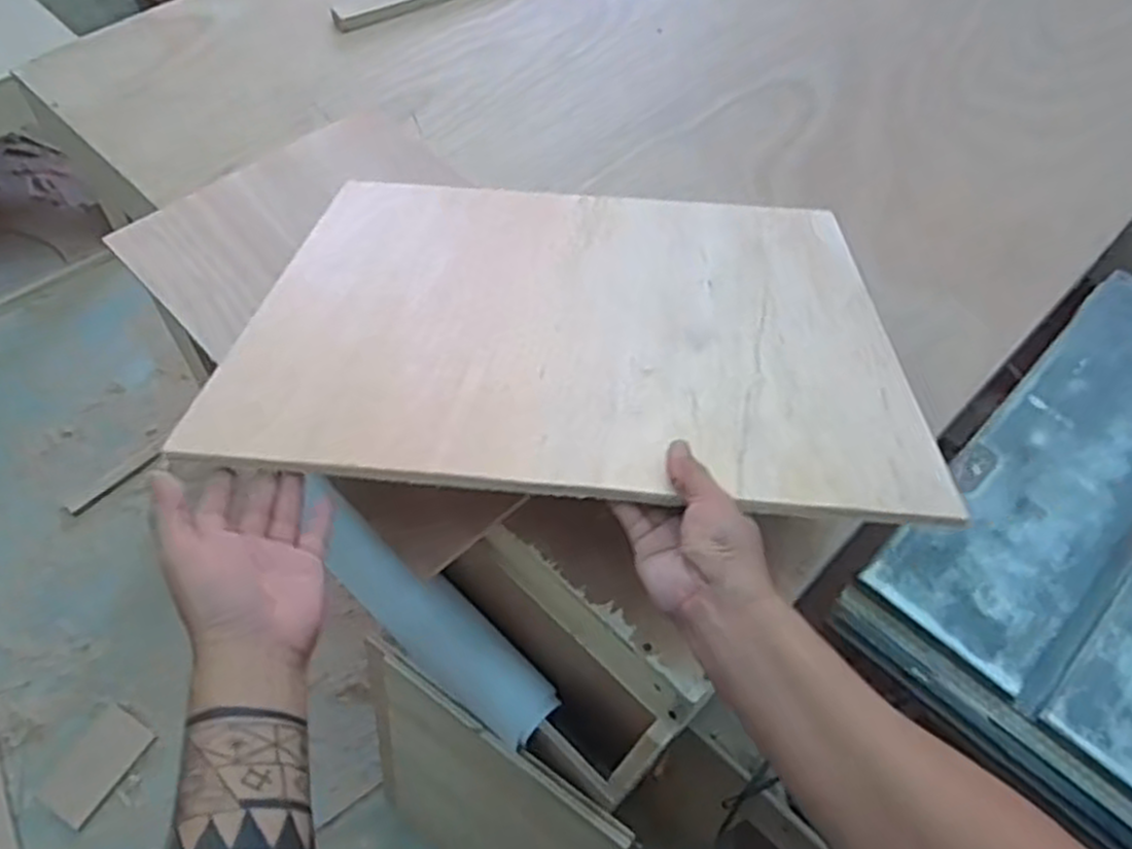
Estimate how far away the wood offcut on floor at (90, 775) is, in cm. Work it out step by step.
Opposite edges: (135, 716), (55, 814)
Real span ~ 22.3 cm
Span in the image = sqrt((135 - 55)**2 + (814 - 716)**2) = 127 px
Focal length ~ 810 px
Distance = focal length * real span / span in the image = 810 * 22.3 / 127 = 142.2 cm
